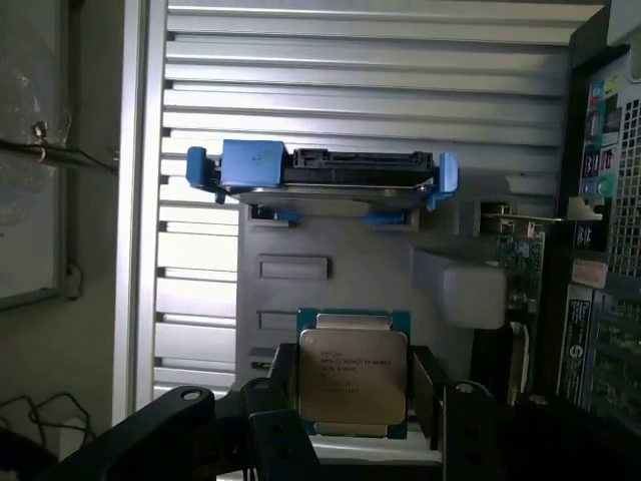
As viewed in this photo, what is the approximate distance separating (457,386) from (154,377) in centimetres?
31.0

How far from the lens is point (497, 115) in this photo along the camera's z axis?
0.31 metres

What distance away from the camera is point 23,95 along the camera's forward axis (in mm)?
993

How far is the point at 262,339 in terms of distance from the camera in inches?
12.81

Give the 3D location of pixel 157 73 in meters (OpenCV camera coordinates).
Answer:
(-0.136, -0.145, 0.330)

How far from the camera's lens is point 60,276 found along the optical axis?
111.8 centimetres

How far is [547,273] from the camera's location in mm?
306

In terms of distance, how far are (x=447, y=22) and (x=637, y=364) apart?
0.29 metres

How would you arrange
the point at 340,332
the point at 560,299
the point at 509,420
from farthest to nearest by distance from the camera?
the point at 560,299 > the point at 340,332 > the point at 509,420

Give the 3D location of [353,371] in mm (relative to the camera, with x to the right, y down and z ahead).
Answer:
(12, 44, 137)

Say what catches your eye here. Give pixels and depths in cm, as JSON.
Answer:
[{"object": "cpu", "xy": [353, 365], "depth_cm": 13.7}]

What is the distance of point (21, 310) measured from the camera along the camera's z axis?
3.302 feet

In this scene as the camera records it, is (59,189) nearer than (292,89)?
No

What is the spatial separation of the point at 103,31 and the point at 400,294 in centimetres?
126.1

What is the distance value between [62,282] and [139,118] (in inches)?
39.72

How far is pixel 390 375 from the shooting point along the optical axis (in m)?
0.14

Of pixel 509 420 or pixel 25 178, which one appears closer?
pixel 509 420

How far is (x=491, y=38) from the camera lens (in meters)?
0.31
